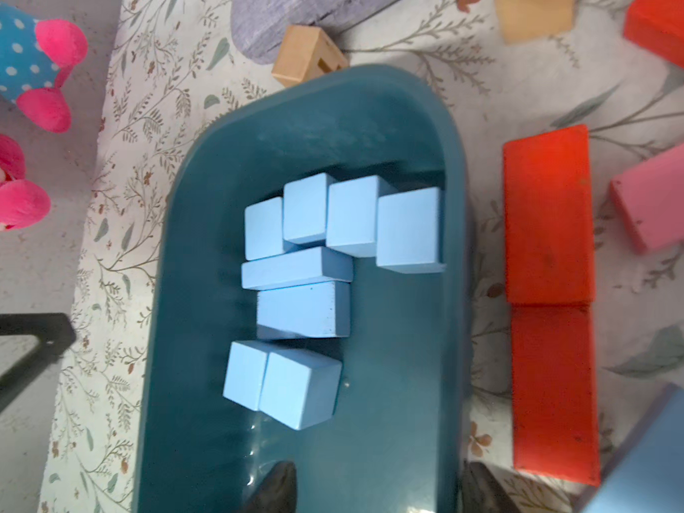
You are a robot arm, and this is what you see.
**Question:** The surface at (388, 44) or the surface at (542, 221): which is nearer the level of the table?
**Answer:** It's the surface at (388, 44).

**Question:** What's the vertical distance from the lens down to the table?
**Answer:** It's 16 cm up.

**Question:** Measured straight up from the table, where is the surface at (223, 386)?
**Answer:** Its height is 3 cm.

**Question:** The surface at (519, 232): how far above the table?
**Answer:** Its height is 3 cm.

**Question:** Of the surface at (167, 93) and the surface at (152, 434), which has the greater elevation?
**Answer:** It's the surface at (152, 434).

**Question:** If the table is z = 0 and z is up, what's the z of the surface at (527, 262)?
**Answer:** It's 3 cm up.

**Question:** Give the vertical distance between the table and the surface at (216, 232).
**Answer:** Its height is 5 cm.

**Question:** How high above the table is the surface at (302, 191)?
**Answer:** Its height is 4 cm.

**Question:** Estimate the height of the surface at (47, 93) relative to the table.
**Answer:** Its height is 5 cm.

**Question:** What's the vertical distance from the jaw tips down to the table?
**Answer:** The tips are 8 cm up.

